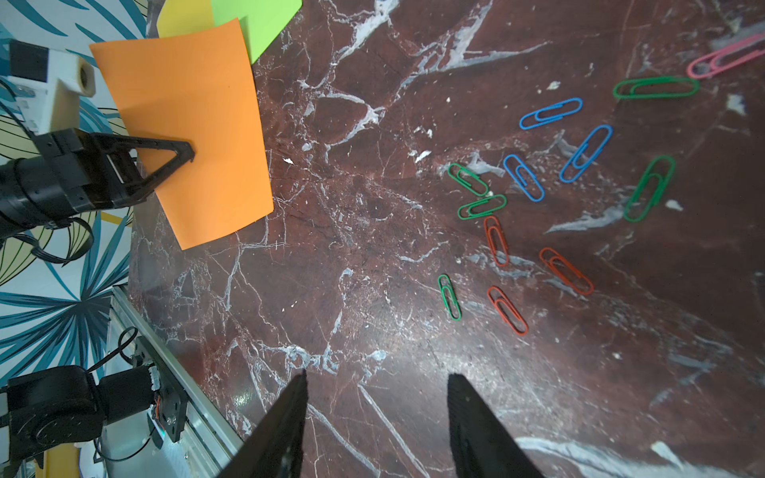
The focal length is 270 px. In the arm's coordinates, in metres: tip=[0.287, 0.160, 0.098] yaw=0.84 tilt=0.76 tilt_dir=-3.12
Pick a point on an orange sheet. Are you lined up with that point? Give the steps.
Orange sheet: at (181, 85)
Where the gripper would land if lowered straight down: (454, 329)
Gap right in the image ≈ -0.285 m
Gap up in the image ≈ 0.215 m
Image right, in the arm's axes = (cos(yaw), sin(yaw)) = (cos(0.84), sin(0.84)) = (0.667, 0.745)
Image up, in the arm's axes = (-sin(yaw), cos(yaw)) = (-0.745, 0.667)
Move = gap right · image right + gap up · image up = -0.285 · (0.667, 0.745) + 0.215 · (-0.745, 0.667) = (-0.350, -0.069) m
Goal = tip + move = (0.287, 0.160) + (-0.350, -0.069) = (-0.063, 0.091) m
Distance to move = √((-0.350)² + (-0.069)²) = 0.357 m
Lined up (within 0.02 m)? 0.357 ≥ 0.02, so no
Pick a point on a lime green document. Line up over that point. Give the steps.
Lime green document: at (264, 17)
Where the gripper would land if lowered straight down: (454, 329)
Gap right in the image ≈ -0.199 m
Gap up in the image ≈ 0.279 m
Image right, in the arm's axes = (cos(yaw), sin(yaw)) = (cos(0.84), sin(0.84)) = (0.667, 0.745)
Image up, in the arm's axes = (-sin(yaw), cos(yaw)) = (-0.745, 0.667)
Move = gap right · image right + gap up · image up = -0.199 · (0.667, 0.745) + 0.279 · (-0.745, 0.667) = (-0.341, 0.038) m
Goal = tip + move = (0.287, 0.160) + (-0.341, 0.038) = (-0.054, 0.198) m
Distance to move = √((-0.341)² + 0.038²) = 0.343 m
Lined up already (within 0.02 m)? 0.343 ≥ 0.02, so no
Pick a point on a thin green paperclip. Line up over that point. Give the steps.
Thin green paperclip: at (649, 175)
Where the gripper would land if lowered straight down: (454, 329)
Gap right in the image ≈ 0.091 m
Gap up in the image ≈ 0.079 m
Image right, in the arm's axes = (cos(yaw), sin(yaw)) = (cos(0.84), sin(0.84)) = (0.667, 0.745)
Image up, in the arm's axes = (-sin(yaw), cos(yaw)) = (-0.745, 0.667)
Move = gap right · image right + gap up · image up = 0.091 · (0.667, 0.745) + 0.079 · (-0.745, 0.667) = (0.002, 0.120) m
Goal = tip + move = (0.287, 0.160) + (0.002, 0.120) = (0.289, 0.280) m
Distance to move = √(0.002² + 0.120²) = 0.120 m
Lined up already (within 0.02 m)? 0.120 ≥ 0.02, so no
